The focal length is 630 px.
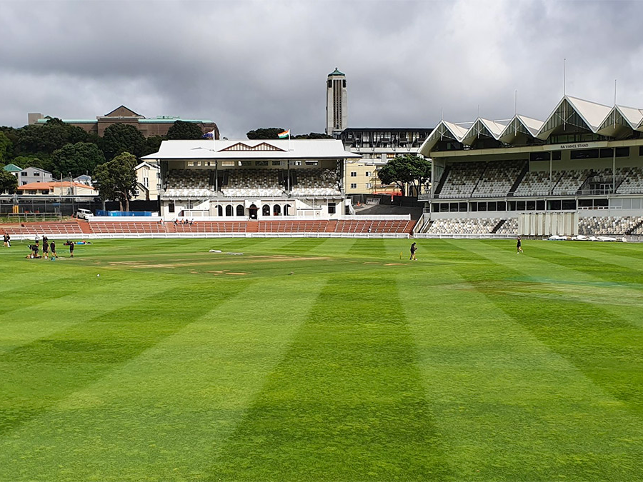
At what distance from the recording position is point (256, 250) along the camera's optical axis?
161 feet

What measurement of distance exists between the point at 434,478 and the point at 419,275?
874 inches

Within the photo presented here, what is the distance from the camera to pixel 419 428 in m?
9.77

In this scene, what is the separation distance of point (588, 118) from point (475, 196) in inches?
591

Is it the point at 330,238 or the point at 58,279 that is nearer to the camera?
the point at 58,279

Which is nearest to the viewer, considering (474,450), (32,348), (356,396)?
(474,450)

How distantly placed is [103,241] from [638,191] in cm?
5587

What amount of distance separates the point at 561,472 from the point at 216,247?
46324 millimetres

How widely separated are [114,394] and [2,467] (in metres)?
3.06

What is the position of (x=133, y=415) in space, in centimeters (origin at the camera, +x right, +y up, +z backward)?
(-309, -287, -1036)

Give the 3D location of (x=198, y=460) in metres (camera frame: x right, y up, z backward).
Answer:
(-1.68, -3.01, -8.62)

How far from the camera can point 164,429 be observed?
9.75 meters

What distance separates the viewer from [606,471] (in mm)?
8298

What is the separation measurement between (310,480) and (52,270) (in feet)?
90.3

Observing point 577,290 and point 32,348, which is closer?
point 32,348

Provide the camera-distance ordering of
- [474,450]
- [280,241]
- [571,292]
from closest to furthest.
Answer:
[474,450], [571,292], [280,241]

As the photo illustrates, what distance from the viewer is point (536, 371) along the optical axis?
12.9m

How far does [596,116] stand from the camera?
7166 cm

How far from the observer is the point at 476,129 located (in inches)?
3028

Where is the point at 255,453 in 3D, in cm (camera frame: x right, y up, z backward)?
(-93, -298, -885)

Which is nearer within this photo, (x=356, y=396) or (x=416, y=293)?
(x=356, y=396)

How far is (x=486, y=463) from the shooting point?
28.0 feet

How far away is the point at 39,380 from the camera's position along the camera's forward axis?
12.3 meters
